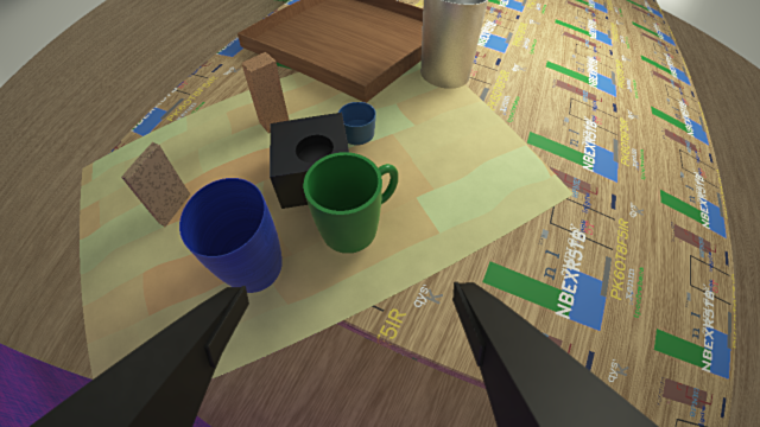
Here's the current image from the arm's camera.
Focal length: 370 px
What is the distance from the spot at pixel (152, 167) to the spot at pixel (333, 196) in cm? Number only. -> 22.2
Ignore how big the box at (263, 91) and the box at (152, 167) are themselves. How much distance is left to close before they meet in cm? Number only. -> 14.5
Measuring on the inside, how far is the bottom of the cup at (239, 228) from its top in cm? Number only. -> 10.2
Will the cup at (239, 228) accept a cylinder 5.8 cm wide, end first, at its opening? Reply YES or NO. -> YES
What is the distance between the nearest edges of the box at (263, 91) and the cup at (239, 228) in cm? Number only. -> 16.8
